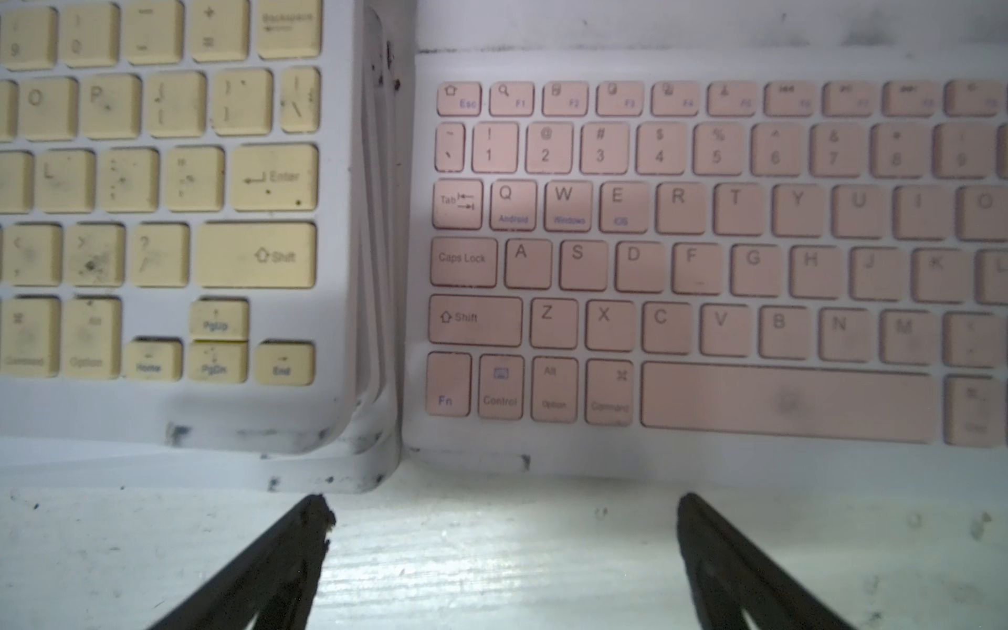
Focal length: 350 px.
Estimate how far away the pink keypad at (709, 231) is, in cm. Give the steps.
Actual span ≈ 10.5 cm
Endpoints: (709, 77), (709, 430)
Span in the image = 430 - 77 = 353 px
Distance from the camera = focal length · actual span / span in the image = 350 · 10.5 / 353 = 10.4 cm
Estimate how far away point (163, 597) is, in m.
0.124
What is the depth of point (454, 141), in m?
0.117
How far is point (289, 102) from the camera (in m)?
0.089
